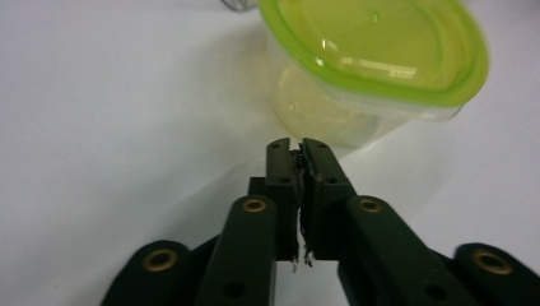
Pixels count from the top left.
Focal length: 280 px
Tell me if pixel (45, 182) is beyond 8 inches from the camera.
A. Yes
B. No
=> B
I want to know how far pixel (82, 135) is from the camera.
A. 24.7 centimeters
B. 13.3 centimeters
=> B
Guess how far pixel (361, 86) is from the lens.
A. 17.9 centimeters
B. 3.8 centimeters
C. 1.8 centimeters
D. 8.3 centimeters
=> D
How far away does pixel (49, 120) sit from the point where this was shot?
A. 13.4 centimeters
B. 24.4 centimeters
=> A
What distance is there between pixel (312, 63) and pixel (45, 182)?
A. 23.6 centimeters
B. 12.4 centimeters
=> B
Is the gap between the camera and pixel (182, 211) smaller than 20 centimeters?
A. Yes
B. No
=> A
